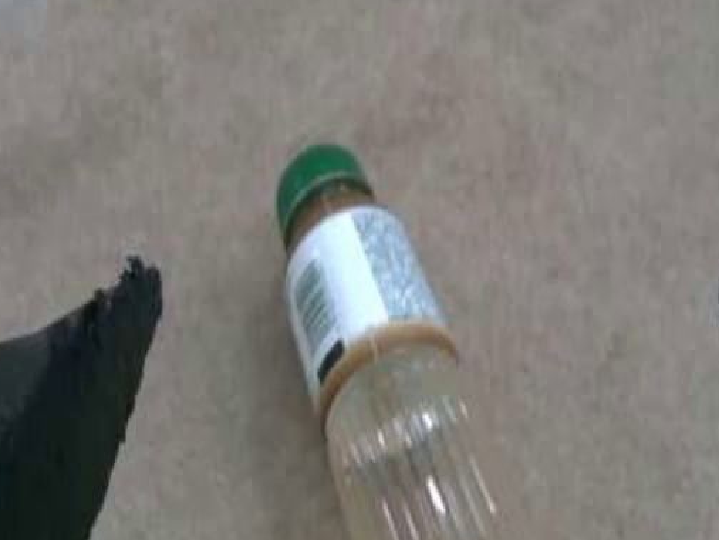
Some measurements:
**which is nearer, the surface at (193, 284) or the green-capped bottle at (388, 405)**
The green-capped bottle at (388, 405) is closest.

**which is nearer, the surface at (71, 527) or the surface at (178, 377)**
The surface at (71, 527) is closest.

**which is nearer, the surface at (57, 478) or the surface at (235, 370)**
The surface at (57, 478) is closest.

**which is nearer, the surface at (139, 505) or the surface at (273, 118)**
The surface at (139, 505) is closest.

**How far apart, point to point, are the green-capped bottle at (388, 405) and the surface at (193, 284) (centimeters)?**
It comes to 12.6 centimetres.

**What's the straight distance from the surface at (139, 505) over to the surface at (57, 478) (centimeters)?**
Approximately 17.8 centimetres.

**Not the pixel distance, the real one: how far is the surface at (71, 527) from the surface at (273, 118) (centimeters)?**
roughly 28.7 centimetres

